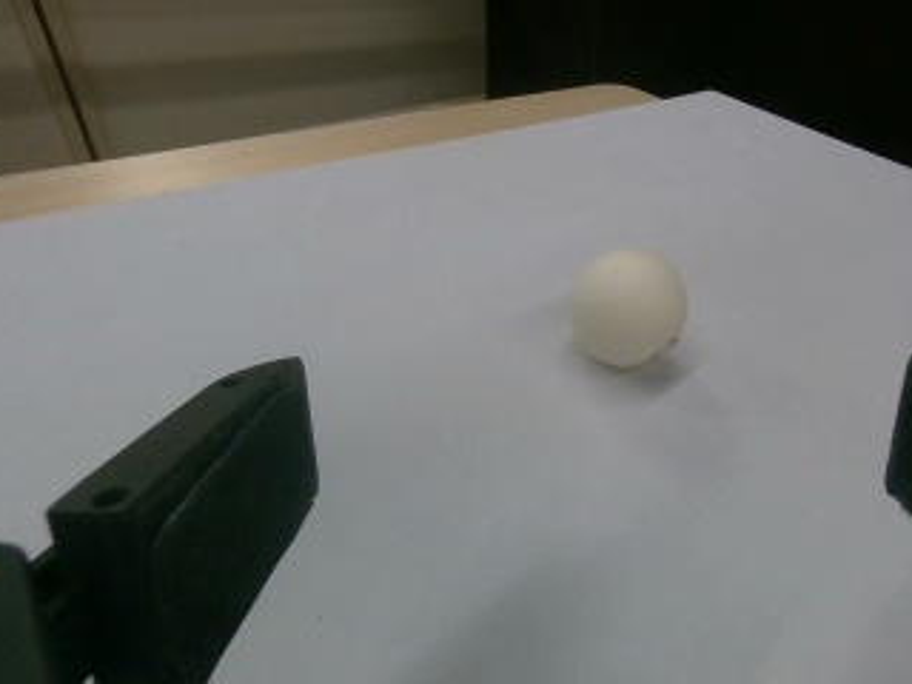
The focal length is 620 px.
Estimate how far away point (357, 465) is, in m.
0.172
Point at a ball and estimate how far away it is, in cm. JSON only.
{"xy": [628, 306], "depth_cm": 19.3}
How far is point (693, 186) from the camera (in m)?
0.338
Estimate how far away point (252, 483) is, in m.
0.068
